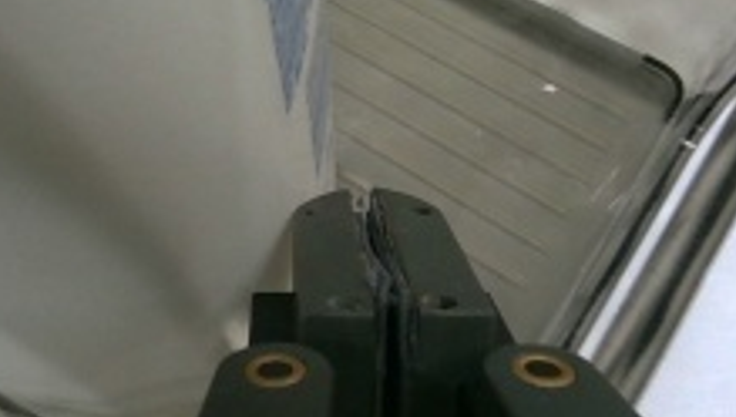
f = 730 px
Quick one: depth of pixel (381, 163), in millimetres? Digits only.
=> 174
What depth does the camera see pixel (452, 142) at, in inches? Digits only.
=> 7.0
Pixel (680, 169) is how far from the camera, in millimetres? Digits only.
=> 140
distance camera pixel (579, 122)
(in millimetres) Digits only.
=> 180
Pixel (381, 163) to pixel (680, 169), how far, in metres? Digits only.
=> 0.064
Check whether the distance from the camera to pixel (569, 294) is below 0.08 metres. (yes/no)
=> no
